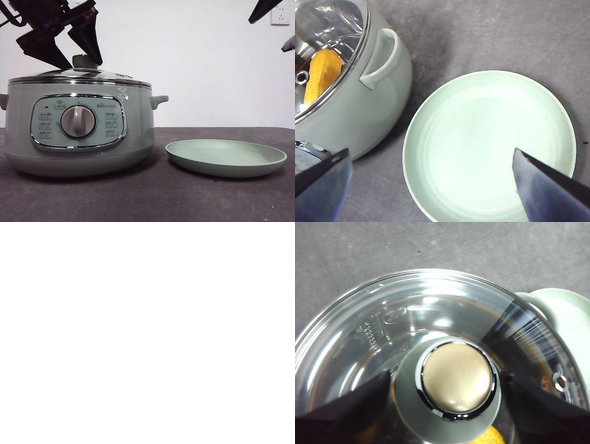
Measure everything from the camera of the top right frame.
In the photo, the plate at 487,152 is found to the right of the gripper.
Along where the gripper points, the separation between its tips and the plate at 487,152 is 17.6 cm.
